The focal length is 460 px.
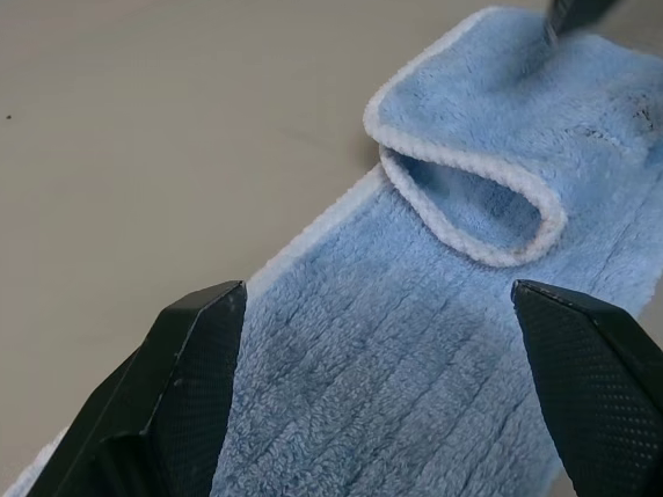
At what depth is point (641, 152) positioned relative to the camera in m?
0.177

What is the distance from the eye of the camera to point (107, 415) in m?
0.060

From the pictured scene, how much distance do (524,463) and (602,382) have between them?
0.160 ft

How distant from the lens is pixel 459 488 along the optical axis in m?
0.104

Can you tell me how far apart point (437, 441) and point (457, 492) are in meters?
0.012

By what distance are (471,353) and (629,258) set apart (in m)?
0.071

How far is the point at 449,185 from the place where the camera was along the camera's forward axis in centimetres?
17.4

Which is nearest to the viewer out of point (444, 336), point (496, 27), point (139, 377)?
point (139, 377)

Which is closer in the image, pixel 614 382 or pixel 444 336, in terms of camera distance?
pixel 614 382

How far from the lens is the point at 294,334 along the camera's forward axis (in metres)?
0.134

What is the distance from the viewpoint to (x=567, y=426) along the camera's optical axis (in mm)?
78

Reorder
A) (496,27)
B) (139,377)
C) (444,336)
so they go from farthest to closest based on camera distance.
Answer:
(496,27) → (444,336) → (139,377)

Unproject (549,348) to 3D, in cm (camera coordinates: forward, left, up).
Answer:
(8.6, -4.2, -1.9)

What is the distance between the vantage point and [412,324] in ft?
0.446

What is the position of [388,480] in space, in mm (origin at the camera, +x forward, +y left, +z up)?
(106, -14, -55)

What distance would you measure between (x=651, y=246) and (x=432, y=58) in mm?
123

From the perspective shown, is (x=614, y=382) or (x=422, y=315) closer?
(x=614, y=382)

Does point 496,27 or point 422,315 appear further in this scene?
point 496,27

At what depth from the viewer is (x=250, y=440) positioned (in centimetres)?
11.2

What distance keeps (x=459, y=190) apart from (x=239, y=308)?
0.348ft

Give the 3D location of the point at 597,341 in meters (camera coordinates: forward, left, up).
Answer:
(0.071, -0.042, -0.015)

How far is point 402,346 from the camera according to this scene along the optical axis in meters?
0.131

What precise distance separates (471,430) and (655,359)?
0.186ft
